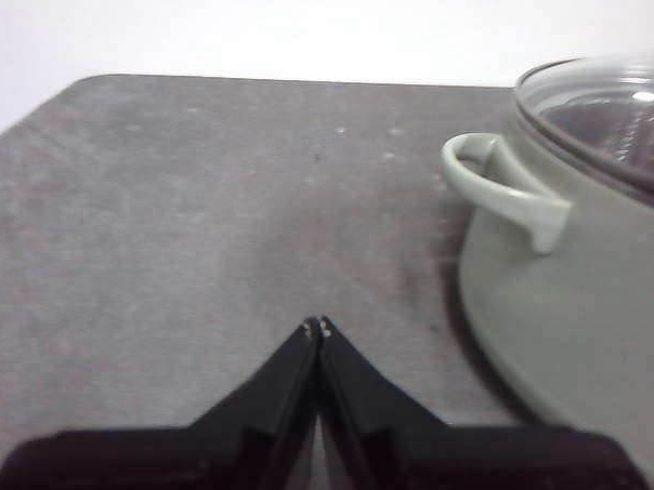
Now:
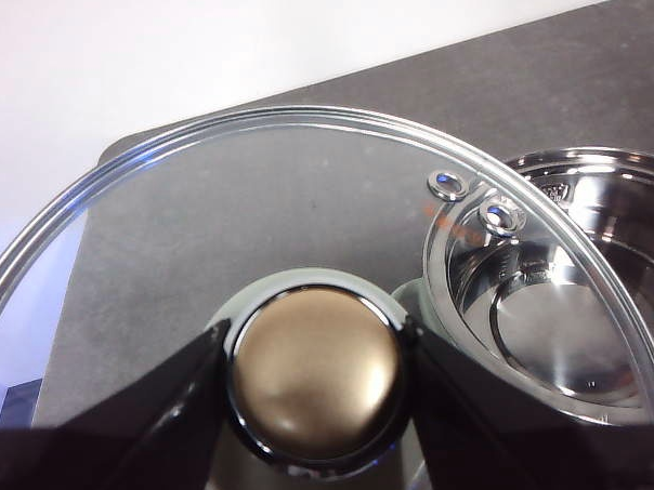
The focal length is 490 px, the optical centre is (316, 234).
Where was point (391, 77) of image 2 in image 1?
[425, 89]
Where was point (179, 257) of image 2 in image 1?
[126, 164]
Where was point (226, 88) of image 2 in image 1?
[245, 46]
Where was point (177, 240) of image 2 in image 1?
[131, 150]
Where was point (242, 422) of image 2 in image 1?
moved
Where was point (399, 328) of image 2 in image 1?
on the gripper
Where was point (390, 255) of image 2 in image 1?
[405, 214]
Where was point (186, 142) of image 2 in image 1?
moved
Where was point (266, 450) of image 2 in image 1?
moved
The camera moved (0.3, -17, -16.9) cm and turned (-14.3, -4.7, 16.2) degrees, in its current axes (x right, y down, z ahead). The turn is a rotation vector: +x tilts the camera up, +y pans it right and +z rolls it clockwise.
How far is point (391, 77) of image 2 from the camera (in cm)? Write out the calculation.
Match in image 1: (425, 89)
Lens distortion: small
Corrected for the turn = (425, 89) rotated by (14.3, 4.7, -16.2) degrees = (414, -97)
Parallax in y = -97 - 77 = -174 px
Pixels from centre = -97 - 234 = -331 px
Depth = (focal length * move down - pixels from centre * move ahead) / parallax = (490 * (-17) - (-331) * (-16.9)) / (-174) = (-8330 - 5593.9) / (-174) = -13923.9 / (-174) = 80.0 cm
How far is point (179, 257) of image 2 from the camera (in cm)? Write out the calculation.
Match in image 1: (126, 164)
Lens distortion: small
Corrected for the turn = (126, 164) rotated by (14.3, 4.7, -16.2) degrees = (132, 91)
Parallax in y = 91 - 257 = -166 px
Pixels from centre = 91 - 234 = -143 px
Depth = (focal length * move down - pixels from centre * move ahead) / parallax = (490 * (-17) - (-143) * (-16.9)) / (-166) = (-8330 - 2416.7) / (-166) = -10746.7 / (-166) = 64.7 cm
